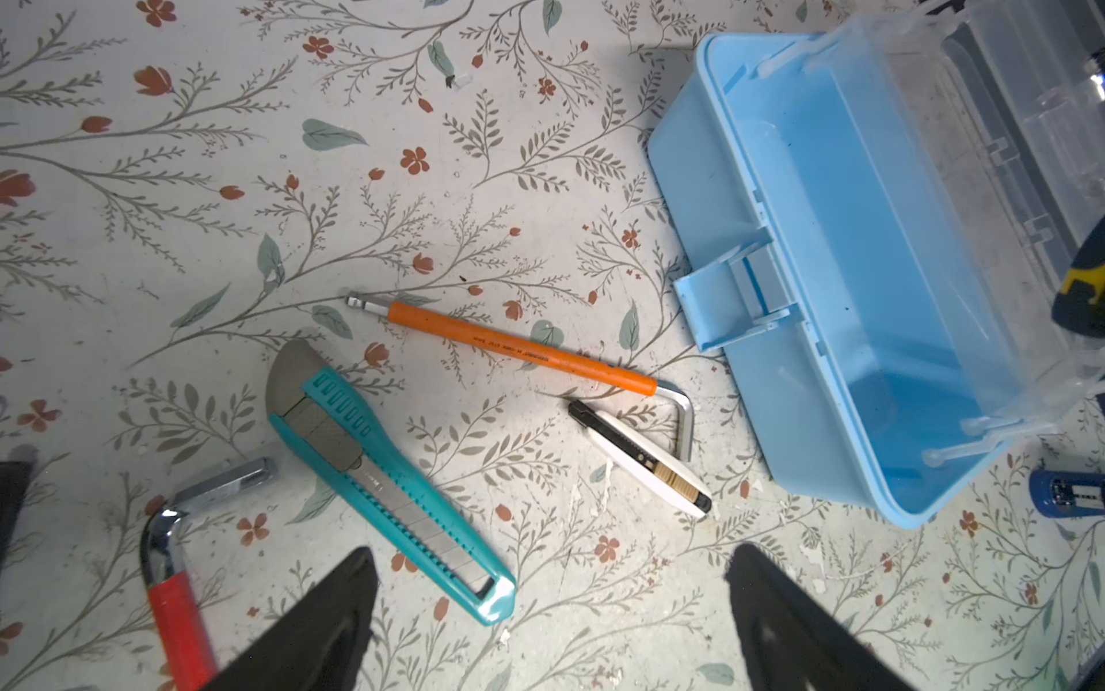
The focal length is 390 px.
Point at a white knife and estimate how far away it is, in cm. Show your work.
Position in the image: (639, 458)
Opposite edges: (570, 404), (710, 509)
Size in pixels = √((710 - 570)² + (509 - 404)²) = 175 px
Real size ≈ 10.4 cm
Distance = focal length · real size / size in pixels = 390 · 10.4 / 175 = 23.2 cm
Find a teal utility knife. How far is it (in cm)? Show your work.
Position in the image: (388, 478)
Opposite edges: (271, 368), (513, 610)
Size in pixels = √((513 - 271)² + (610 - 368)²) = 342 px
Real size ≈ 15.7 cm
Distance = focal length · real size / size in pixels = 390 · 15.7 / 342 = 17.9 cm
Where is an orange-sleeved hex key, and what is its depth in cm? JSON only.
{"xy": [513, 349], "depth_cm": 21.5}
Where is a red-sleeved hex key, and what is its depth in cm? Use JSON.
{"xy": [173, 598], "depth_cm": 15.5}
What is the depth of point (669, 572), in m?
0.23
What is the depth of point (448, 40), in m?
0.25
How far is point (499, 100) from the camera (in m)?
0.26
